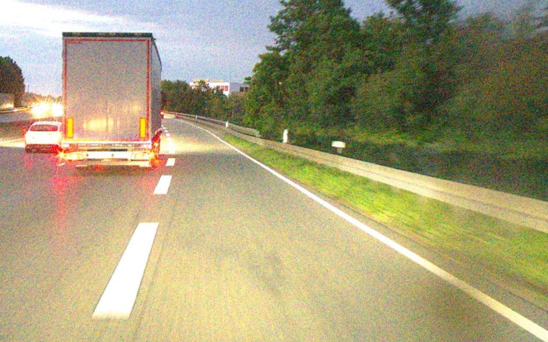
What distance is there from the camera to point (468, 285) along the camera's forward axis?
849 centimetres

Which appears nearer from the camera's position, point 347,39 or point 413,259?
point 413,259

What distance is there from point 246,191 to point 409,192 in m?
4.77

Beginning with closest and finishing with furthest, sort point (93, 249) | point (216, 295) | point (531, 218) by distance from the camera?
point (216, 295)
point (531, 218)
point (93, 249)

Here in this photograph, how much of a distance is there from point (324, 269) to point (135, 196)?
9584 millimetres

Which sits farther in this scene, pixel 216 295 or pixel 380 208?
pixel 380 208

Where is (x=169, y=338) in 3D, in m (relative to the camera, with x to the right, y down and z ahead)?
(-0.75, 1.14, 6.27)

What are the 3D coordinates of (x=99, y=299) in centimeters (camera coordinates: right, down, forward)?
(-151, 106, 752)

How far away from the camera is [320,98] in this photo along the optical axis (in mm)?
47075

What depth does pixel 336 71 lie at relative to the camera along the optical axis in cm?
4725

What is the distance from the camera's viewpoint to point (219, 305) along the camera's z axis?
747cm

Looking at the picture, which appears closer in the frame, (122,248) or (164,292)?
(164,292)

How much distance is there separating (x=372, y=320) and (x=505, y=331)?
0.98 m

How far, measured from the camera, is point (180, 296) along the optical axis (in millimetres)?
7752

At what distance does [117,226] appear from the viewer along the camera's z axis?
1280 centimetres

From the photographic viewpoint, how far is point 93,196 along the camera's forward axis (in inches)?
707

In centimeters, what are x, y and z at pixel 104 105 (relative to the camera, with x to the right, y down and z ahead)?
(-460, -168, 2336)

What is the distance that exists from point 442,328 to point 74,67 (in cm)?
1814

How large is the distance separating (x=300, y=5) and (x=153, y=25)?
3319 centimetres

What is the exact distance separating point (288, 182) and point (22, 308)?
1584 centimetres

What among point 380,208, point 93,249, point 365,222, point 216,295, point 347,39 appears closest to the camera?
point 216,295

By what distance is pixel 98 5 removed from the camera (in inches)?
909

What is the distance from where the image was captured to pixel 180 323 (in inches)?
265
